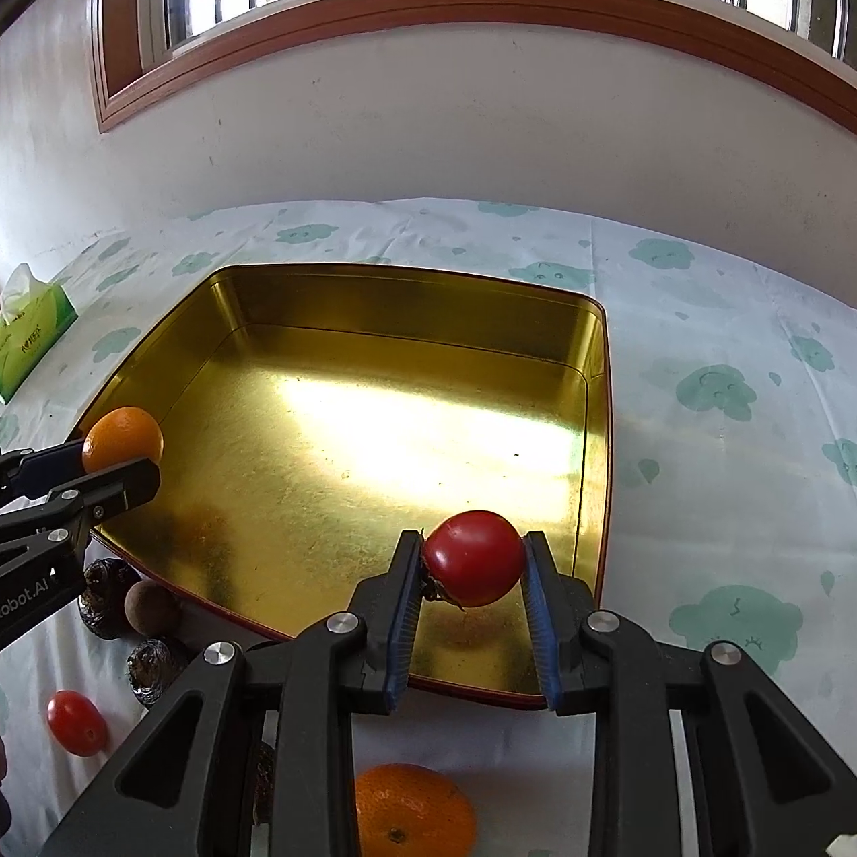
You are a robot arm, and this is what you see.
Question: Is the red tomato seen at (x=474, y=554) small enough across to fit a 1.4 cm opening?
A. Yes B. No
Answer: B

